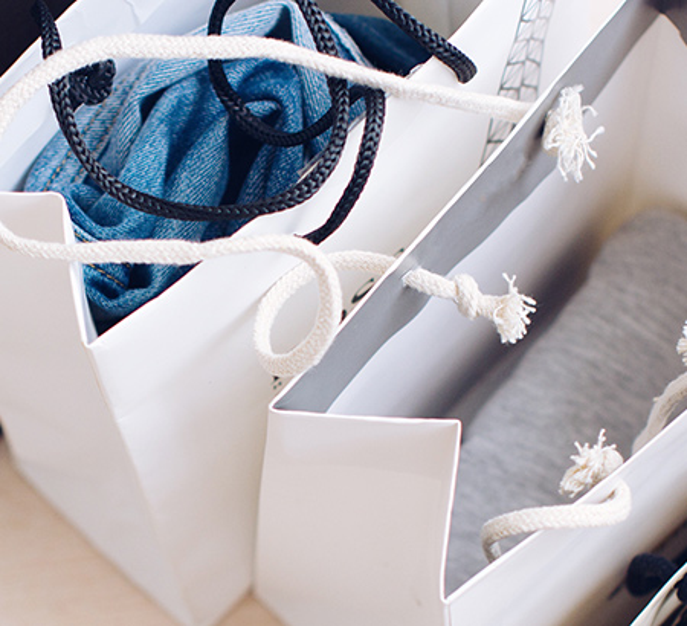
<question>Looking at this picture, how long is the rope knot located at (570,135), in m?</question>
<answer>0.034 m</answer>
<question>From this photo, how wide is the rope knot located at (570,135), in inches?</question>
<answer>0.8 in</answer>
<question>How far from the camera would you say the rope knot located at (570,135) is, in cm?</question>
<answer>46.3 cm</answer>
